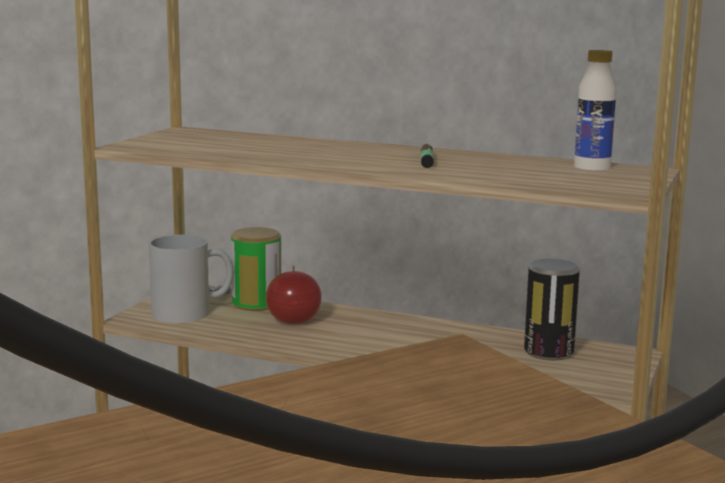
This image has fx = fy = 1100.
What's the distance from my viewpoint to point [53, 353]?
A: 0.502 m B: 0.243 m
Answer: B
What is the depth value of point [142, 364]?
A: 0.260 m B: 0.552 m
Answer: A
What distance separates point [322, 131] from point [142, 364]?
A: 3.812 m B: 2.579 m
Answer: B
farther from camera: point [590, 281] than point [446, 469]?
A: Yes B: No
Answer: A
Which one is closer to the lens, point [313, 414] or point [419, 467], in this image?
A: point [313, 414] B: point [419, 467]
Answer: B
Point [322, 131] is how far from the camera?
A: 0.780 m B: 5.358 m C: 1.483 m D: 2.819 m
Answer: D
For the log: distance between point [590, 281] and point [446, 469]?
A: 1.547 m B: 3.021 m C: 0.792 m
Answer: B
